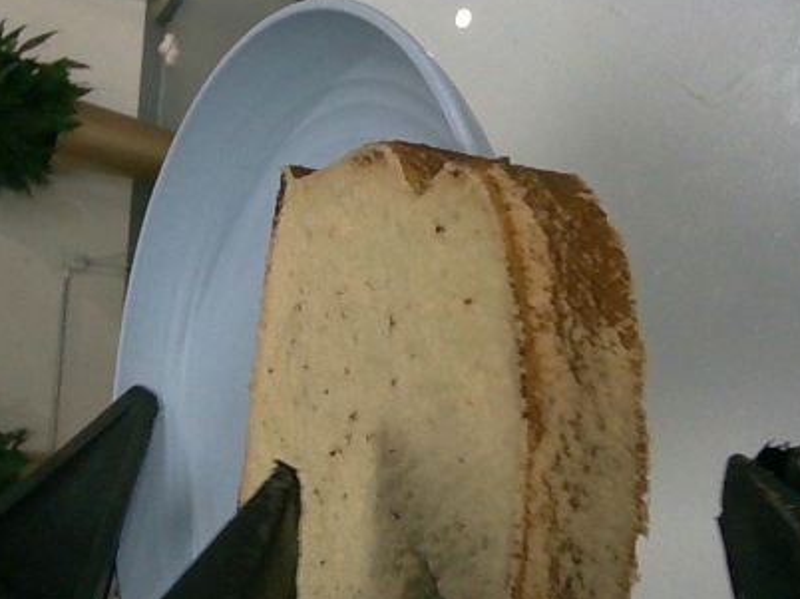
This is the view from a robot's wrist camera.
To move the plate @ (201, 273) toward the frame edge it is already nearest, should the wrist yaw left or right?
right
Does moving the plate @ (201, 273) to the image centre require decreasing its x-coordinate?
no
